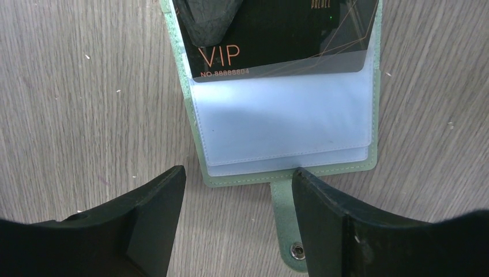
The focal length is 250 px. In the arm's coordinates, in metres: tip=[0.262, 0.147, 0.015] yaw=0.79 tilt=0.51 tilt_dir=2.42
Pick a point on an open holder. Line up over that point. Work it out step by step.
Open holder: at (346, 168)
Spot straight below the gripper: (236, 171)
Offset right in the image ≈ 0.066 m
Offset up in the image ≈ 0.002 m
Image right, in the arm's axes = (cos(yaw), sin(yaw)) = (cos(0.79), sin(0.79)) = (0.704, 0.710)
Image up, in the arm's axes = (-sin(yaw), cos(yaw)) = (-0.710, 0.704)
Move = offset right × image right + offset up × image up = 0.066 × (0.704, 0.710) + 0.002 × (-0.710, 0.704) = (0.045, 0.048) m
New position = tip + move = (0.262, 0.147) + (0.045, 0.048) = (0.307, 0.195) m
Distance to move = √(0.045² + 0.048²) = 0.066 m
Lined up already (within 0.02 m)? 0.066 ≥ 0.02, so no
